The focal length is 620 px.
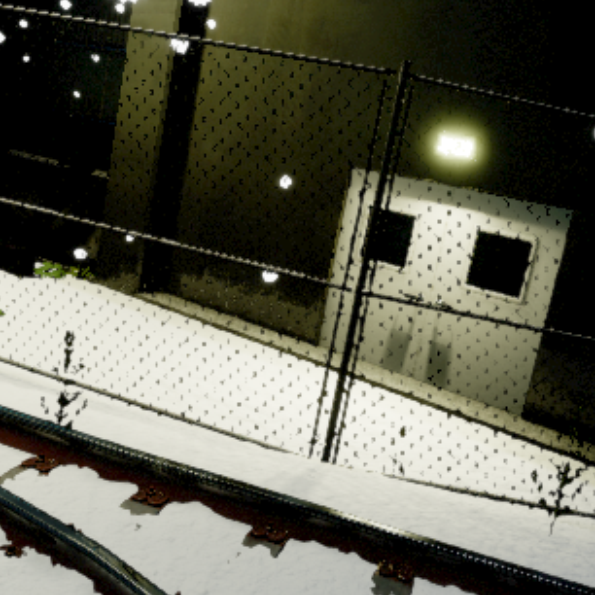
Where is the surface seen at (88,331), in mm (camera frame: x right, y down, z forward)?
(-2350, 406, 7858)

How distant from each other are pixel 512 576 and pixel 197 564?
5.34 ft

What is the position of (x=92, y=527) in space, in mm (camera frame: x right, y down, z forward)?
(-1029, 1209, 3496)

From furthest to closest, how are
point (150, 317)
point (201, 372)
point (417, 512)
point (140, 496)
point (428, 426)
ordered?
point (150, 317) → point (201, 372) → point (428, 426) → point (417, 512) → point (140, 496)

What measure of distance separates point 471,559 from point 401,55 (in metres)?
6.33

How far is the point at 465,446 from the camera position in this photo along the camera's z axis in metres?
6.01

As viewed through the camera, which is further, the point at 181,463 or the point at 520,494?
the point at 520,494

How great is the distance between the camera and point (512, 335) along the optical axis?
7.03 meters

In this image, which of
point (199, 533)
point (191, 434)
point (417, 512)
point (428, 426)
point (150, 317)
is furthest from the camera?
point (150, 317)

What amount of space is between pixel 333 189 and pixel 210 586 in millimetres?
6069

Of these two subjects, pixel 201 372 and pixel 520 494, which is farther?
pixel 201 372

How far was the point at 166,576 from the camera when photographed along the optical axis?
10.3ft

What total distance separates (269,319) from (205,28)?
14.6 ft

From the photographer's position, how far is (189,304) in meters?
9.89

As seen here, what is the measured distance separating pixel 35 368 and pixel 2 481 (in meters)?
2.21

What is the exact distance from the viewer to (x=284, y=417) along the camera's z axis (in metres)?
6.06

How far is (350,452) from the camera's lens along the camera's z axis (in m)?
5.47

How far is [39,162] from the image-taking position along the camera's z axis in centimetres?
1214

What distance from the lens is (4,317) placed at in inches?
310

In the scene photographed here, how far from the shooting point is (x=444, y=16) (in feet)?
24.1

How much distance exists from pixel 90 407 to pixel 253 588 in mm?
2669

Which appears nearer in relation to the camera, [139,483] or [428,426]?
[139,483]

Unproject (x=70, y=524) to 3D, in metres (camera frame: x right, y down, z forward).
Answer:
(-1.12, 1.16, 3.44)
